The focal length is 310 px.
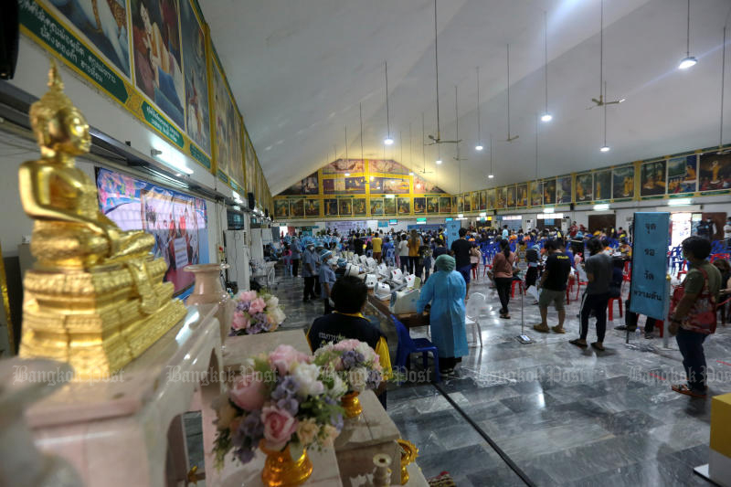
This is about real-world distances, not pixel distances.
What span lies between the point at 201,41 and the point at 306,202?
75.2 ft

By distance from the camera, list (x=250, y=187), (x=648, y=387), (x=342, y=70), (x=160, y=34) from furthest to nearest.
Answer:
(x=250, y=187) → (x=342, y=70) → (x=648, y=387) → (x=160, y=34)

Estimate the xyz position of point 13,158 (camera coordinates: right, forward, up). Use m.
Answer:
(-1.42, 1.27, 0.34)

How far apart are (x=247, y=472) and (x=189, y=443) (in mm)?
2569

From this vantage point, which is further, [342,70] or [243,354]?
[342,70]

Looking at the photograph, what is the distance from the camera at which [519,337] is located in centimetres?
572

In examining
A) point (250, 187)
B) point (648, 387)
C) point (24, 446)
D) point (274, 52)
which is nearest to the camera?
point (24, 446)

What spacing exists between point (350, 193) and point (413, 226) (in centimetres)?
684

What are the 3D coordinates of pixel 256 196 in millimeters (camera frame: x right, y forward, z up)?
(-4118, 11867, 1757)

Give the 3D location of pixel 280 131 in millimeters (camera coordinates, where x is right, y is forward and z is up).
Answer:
(-2558, 9422, 3365)

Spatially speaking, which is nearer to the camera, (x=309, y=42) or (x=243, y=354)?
(x=243, y=354)

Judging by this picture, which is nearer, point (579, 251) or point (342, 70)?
point (342, 70)

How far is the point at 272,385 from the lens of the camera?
1183mm

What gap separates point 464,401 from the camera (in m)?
3.87

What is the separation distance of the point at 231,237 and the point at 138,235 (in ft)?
16.7

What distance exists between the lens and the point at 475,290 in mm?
9773

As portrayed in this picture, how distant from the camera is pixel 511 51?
11.2m

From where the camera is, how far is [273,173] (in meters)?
16.2

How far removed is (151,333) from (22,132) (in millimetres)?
1088

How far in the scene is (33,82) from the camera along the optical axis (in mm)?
1312

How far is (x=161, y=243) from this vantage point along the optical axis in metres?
2.74

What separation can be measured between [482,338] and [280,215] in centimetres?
2310

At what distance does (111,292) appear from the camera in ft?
2.48
